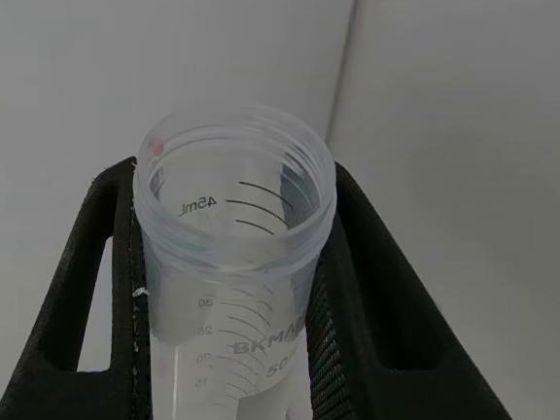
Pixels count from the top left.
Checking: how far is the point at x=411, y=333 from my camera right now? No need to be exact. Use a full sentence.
From the lens, the point at x=411, y=333 is about 5 inches away.

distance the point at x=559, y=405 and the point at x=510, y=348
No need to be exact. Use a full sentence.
In the real scene, the point at x=559, y=405 and the point at x=510, y=348 are separated by 1 inch, point to point.

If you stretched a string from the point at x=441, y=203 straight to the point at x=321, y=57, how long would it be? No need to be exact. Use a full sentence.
The estimated distance from the point at x=321, y=57 to the point at x=441, y=203 is 4 inches.

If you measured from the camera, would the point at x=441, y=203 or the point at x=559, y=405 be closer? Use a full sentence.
Between the point at x=441, y=203 and the point at x=559, y=405, the one closer to the camera is the point at x=559, y=405.

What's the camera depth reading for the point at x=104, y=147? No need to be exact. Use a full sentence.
In this image, the depth of the point at x=104, y=147 is roughly 12 inches.

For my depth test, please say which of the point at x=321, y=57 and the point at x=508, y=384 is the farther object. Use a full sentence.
Out of the point at x=321, y=57 and the point at x=508, y=384, the one further from the camera is the point at x=321, y=57.

